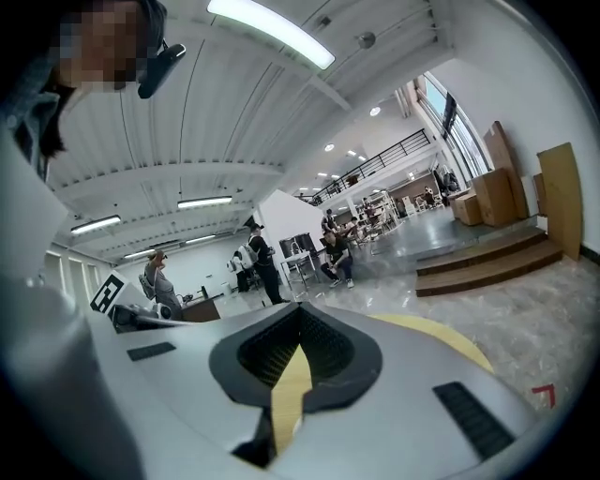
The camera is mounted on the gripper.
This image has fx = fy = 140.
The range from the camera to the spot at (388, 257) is 203 centimeters.
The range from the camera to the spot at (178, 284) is 360 centimeters.
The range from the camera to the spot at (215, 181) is 258 centimeters.
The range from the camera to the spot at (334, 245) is 237 centimeters.
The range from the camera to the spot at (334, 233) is 239 centimeters.
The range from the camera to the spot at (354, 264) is 242 centimeters.
